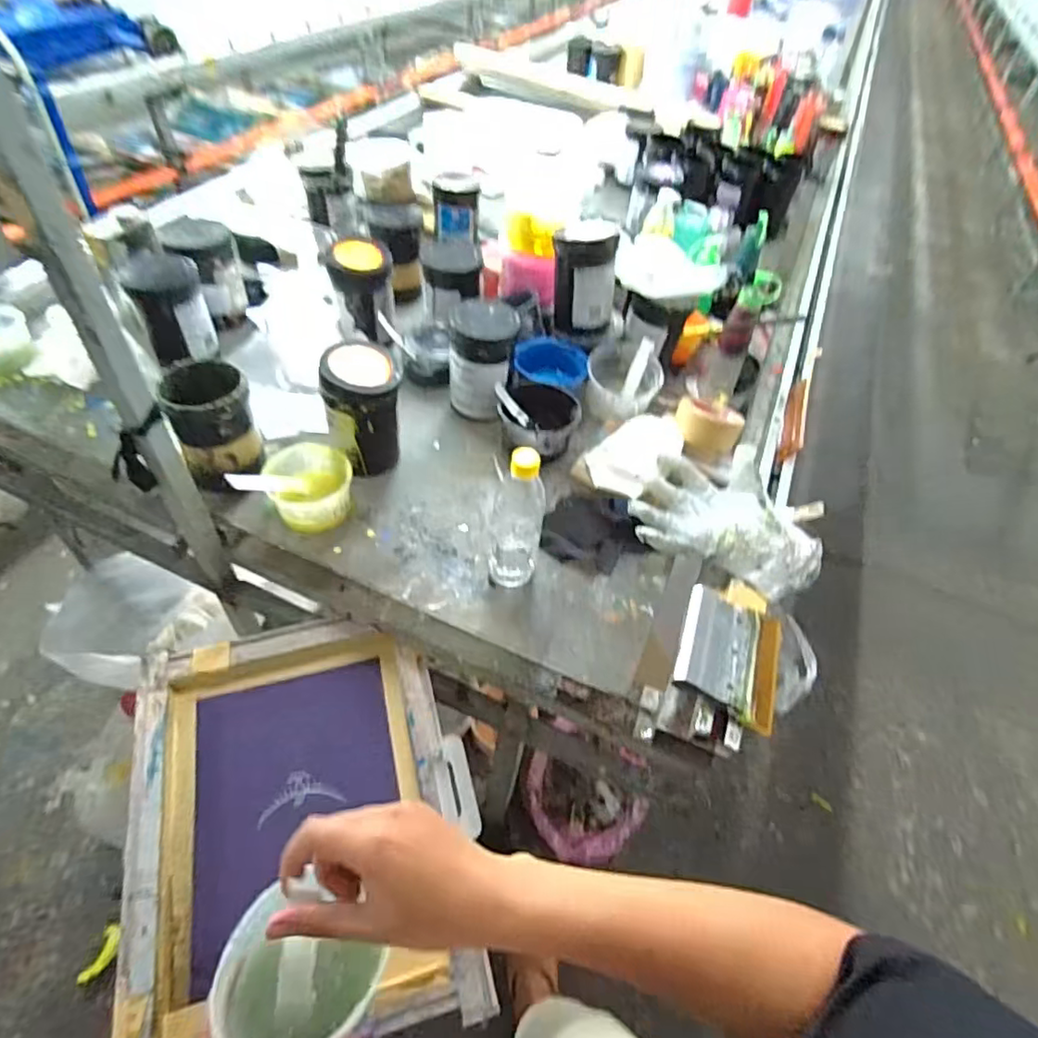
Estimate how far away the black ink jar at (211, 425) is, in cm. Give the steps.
Endpoints: (171, 368), (225, 488)
True size ≈ 18.3 cm
Size in the image = √((225 − 171)² + (488 − 368)²) = 132 px
Focal length ≈ 600 px
Distance = focal length × true size / size in the image = 600 × 18.3 / 132 = 83.2 cm
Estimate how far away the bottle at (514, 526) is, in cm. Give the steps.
Endpoints: (528, 446), (505, 588)
True size ≈ 17.9 cm
Size in the image = √((528 − 505)² + (588 − 446)²) = 144 px
Distance = focal length × true size / size in the image = 600 × 17.9 / 144 = 74.6 cm
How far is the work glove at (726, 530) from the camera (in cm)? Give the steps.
Endpoints: (647, 481), (822, 563)
True size ≈ 27.4 cm
Size in the image = √((822 − 647)² + (563 − 481)²) = 193 px
Distance = focal length × true size / size in the image = 600 × 27.4 / 193 = 85.2 cm
